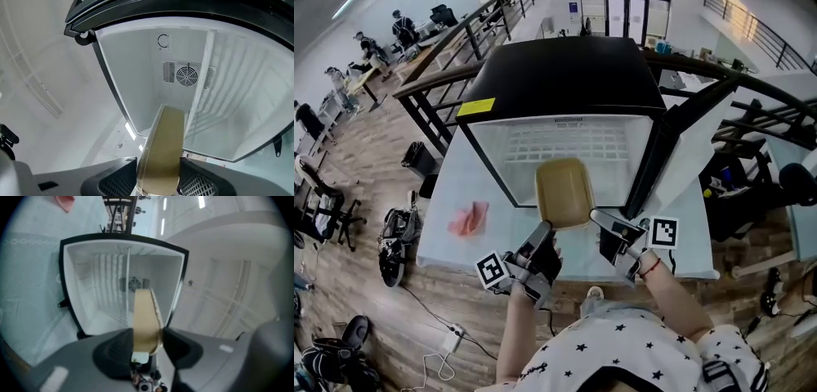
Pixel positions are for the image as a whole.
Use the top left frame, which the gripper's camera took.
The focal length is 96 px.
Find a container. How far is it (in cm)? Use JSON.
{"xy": [162, 148], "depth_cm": 11.0}
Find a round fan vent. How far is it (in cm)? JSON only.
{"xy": [186, 75], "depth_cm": 33.6}
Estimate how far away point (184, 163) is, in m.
0.097
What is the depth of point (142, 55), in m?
0.270
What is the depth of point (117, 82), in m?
0.216
